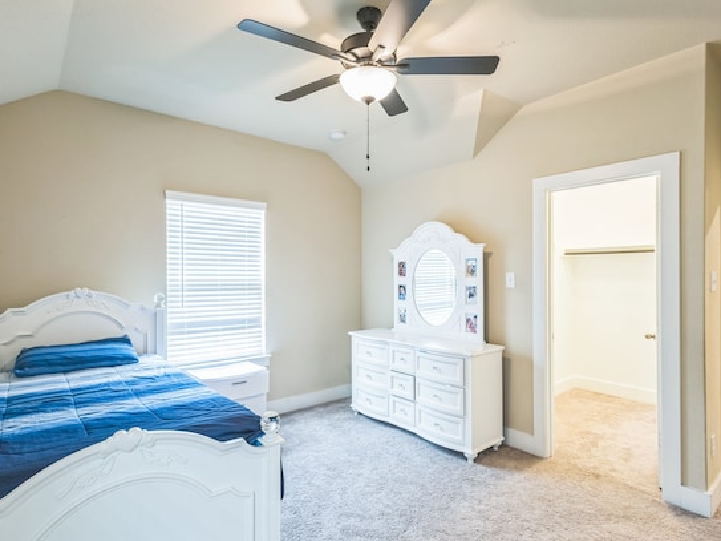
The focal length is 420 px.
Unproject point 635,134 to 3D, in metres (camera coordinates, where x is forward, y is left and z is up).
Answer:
(2.65, -1.74, 0.86)

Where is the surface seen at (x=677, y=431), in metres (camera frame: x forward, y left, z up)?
(2.45, -1.87, -0.95)

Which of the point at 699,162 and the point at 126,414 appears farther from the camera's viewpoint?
the point at 699,162

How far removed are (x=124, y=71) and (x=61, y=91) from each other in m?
0.70

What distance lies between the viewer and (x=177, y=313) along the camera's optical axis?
362 centimetres

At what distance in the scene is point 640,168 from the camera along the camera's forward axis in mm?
2616

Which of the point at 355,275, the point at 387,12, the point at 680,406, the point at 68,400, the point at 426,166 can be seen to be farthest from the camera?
the point at 355,275

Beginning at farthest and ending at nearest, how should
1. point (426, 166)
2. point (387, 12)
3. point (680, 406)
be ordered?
point (426, 166) > point (680, 406) > point (387, 12)

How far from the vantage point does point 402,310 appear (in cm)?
412

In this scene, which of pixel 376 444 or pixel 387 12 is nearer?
pixel 387 12

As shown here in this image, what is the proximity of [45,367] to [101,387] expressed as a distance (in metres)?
0.65

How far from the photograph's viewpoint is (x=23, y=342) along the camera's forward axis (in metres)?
2.85

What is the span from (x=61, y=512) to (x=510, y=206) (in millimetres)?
3193

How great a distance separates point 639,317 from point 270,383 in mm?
3876

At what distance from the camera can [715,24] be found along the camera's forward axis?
2.14 m

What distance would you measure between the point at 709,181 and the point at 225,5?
9.27ft

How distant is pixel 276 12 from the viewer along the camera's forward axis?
2.11 m

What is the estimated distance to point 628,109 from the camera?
2.68 m

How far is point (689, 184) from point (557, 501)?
2.03 meters

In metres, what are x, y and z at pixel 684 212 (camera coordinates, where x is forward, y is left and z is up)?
(2.44, -1.89, 0.34)

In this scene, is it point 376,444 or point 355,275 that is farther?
point 355,275

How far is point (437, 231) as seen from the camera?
149 inches

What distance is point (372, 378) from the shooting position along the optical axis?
3845mm
